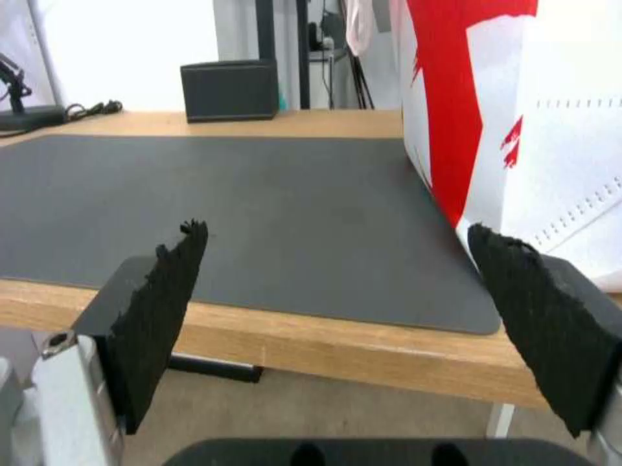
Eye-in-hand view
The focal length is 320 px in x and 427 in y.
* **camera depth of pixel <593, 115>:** 7.1in
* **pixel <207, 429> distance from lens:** 43.6in
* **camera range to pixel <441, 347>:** 7.2in
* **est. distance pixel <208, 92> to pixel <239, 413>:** 33.5in
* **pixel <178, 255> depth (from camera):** 4.3in
